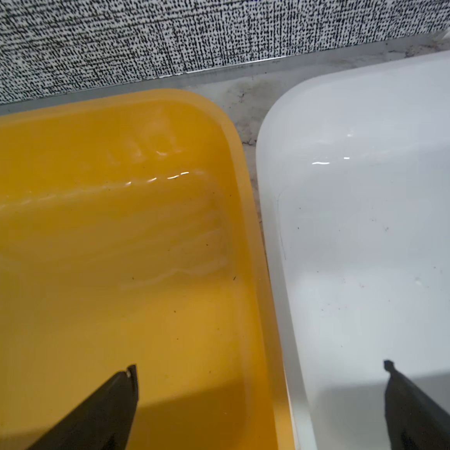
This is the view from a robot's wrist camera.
Robot, is the yellow tray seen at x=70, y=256 under 30 cm from your finger tips?
Options: Yes | No
Yes
